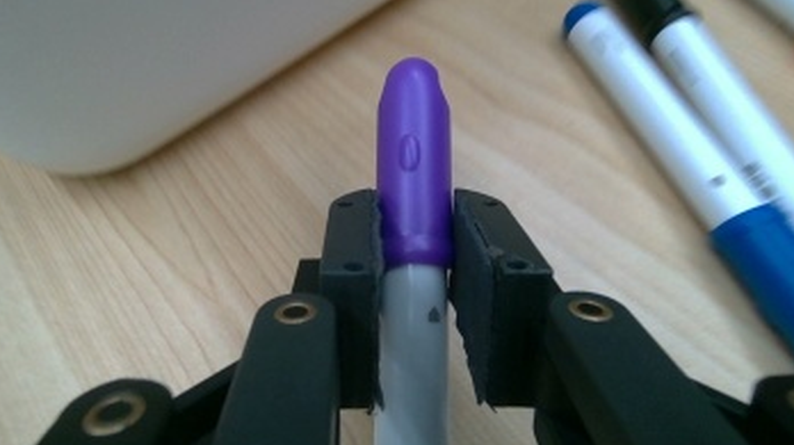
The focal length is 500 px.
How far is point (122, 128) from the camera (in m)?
0.14
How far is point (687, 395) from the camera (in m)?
0.05
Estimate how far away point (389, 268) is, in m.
0.09
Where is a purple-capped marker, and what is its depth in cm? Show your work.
Position in the image: (411, 110)
Edges: (377, 162), (450, 162)
Apparent size = 450 - 377 = 73 px
Real size ≈ 1.5 cm
Distance from the camera = focal length * real size / apparent size = 500 * 1.5 / 73 = 10.3 cm
